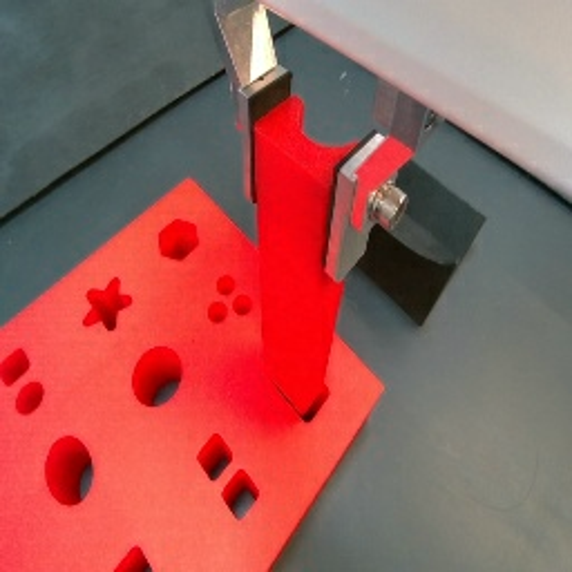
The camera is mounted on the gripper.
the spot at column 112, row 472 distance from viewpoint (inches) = 9
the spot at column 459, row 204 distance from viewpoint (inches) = 14
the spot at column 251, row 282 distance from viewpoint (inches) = 11
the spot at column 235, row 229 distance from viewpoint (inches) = 12
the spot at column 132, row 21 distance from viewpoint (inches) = 16
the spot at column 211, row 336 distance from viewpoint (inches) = 10
